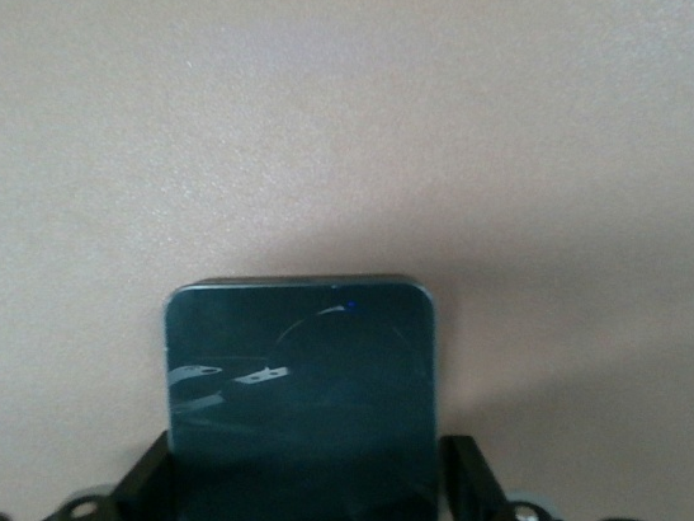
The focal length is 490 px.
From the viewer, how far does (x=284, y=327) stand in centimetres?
12.7

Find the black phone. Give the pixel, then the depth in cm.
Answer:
[302,384], 12.7 cm

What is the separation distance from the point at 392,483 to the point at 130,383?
8.4 centimetres

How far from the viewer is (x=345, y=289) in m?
0.126

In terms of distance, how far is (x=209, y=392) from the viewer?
0.128 metres

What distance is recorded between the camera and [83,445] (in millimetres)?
152

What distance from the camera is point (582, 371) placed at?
5.65 inches

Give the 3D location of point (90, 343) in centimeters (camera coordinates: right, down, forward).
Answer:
(-7.9, 2.6, 15.0)

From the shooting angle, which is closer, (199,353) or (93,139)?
(199,353)

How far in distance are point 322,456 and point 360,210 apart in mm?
69

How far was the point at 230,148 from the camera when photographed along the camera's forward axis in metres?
0.146

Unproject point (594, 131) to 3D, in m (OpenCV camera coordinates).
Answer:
(0.071, -0.037, 0.140)

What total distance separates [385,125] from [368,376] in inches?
2.81

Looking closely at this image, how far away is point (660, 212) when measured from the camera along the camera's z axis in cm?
14.0

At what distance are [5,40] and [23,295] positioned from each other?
7.6cm

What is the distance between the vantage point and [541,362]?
0.144m

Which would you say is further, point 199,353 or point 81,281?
point 81,281
